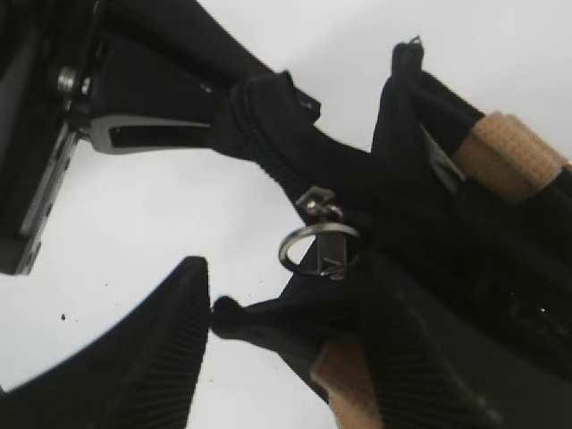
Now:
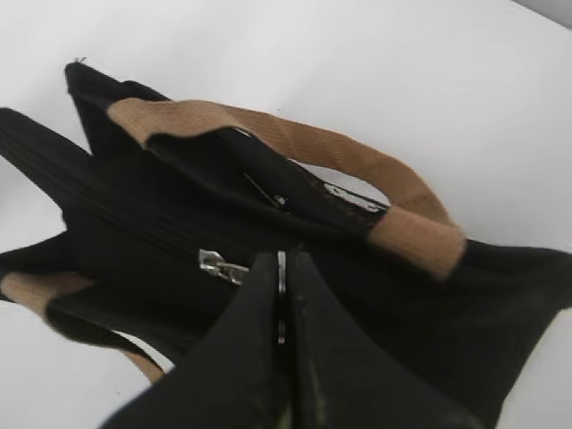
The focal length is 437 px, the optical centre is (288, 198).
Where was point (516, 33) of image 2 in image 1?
out of view
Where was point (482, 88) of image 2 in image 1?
out of view
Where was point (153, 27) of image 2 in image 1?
out of view
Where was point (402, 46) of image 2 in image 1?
out of view
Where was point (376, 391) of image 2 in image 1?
on the gripper
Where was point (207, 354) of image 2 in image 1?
on the gripper
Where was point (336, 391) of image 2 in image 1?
on the gripper
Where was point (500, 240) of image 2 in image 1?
out of view
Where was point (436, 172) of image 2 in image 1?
out of view
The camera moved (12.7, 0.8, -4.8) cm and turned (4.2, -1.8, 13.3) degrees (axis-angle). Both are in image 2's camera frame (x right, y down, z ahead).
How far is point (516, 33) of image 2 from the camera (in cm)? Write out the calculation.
In image 1: out of view, so can't triangulate
Estimated depth ≈ 32.4 cm
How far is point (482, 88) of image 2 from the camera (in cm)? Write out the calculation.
In image 1: out of view, so can't triangulate
Estimated depth ≈ 32.2 cm
